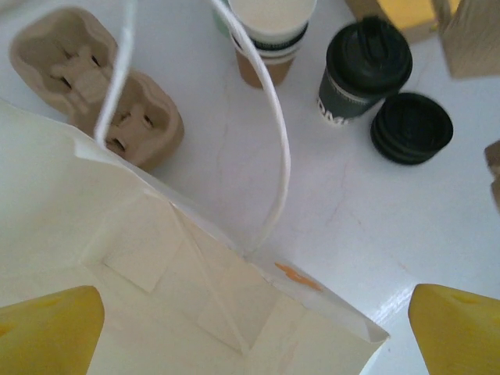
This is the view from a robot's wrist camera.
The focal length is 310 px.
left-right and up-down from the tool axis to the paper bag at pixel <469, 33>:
77 mm to the right, 74 mm up
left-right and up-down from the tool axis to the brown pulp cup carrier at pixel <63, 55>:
235 mm to the left, 56 mm up
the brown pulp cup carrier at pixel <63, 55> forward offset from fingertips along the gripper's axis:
338 mm
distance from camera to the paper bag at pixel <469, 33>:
110 mm
